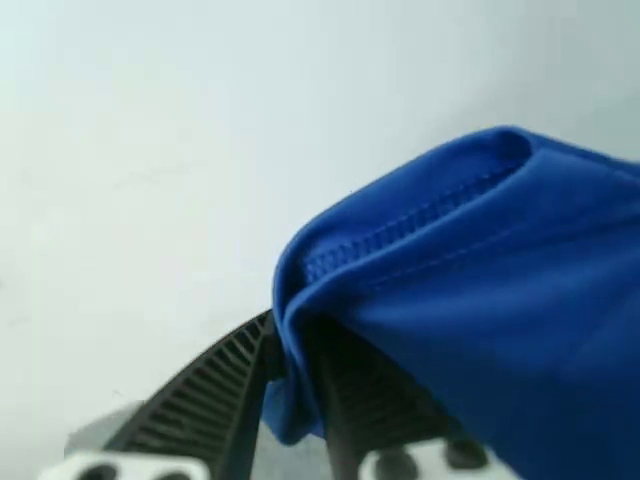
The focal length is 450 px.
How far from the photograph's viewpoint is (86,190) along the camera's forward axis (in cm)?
27.5

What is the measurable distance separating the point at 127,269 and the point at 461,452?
0.971 feet

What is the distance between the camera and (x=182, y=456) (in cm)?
7.7

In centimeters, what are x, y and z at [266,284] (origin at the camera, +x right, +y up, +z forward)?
(-3.9, -3.2, 33.7)

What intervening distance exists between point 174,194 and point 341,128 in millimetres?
111

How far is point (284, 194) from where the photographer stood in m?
0.280

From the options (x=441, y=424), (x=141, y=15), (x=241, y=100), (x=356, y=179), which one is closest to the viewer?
(x=441, y=424)

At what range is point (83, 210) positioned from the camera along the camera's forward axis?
285mm

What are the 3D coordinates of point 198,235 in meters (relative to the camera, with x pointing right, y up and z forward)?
(-0.080, 0.004, 0.302)

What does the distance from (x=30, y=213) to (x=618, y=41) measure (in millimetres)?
345

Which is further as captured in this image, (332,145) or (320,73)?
(332,145)

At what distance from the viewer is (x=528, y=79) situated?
9.16 inches

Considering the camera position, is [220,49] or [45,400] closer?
[220,49]

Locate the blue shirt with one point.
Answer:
[481,270]

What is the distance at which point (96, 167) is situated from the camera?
264mm

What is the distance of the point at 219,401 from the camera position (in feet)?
0.303

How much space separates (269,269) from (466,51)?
0.188m

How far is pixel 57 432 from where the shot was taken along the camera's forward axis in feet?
1.630
